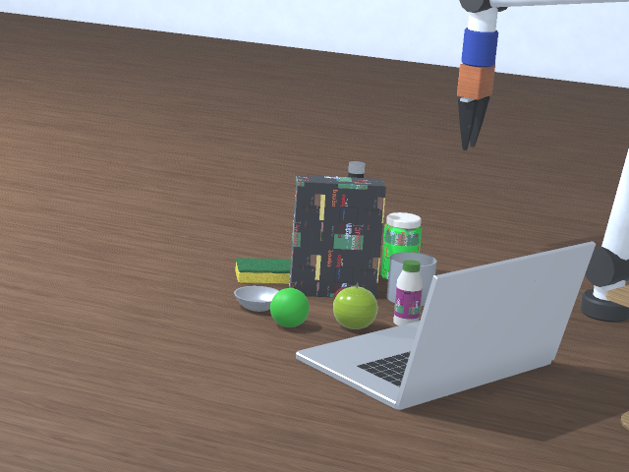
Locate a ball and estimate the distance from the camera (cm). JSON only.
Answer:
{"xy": [289, 308], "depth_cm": 216.2}

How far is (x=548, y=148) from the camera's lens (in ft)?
12.35

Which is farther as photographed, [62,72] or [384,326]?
[62,72]

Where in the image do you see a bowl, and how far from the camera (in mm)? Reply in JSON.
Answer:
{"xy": [256, 297], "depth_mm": 2310}

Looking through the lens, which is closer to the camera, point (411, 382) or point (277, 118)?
point (411, 382)

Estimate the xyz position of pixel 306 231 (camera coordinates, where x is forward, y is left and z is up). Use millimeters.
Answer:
(2325, 15, 8)

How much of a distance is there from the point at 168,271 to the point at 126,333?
0.34 metres

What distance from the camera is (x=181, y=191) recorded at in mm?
3021

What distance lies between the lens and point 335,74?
4.80 meters

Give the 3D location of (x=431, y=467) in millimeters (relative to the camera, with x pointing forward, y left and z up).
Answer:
(1725, -156, -308)

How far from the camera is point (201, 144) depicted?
3.52 m

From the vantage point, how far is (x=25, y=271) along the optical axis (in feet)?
7.83

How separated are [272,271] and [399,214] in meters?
0.27

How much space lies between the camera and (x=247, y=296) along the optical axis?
2304 mm

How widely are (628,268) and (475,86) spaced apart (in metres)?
0.48

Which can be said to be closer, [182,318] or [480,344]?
[480,344]

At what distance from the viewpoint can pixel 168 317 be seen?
2.21 m

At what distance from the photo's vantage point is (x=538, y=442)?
182.2 centimetres

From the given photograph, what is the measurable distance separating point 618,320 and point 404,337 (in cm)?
43.7
